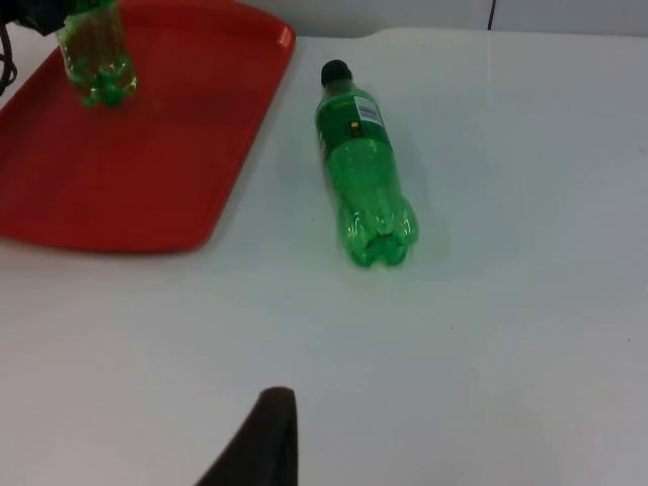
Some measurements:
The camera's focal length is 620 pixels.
Question: how wide would u say the bottle at [377, 220] is
Answer: About 5.7 centimetres, judging by the image.

Question: Looking at this photo, what's the depth of the red tray?
Answer: 56.7 centimetres from the camera.

Question: Estimate the camera's range to the bottle at [377, 220].
Answer: About 46.5 centimetres.

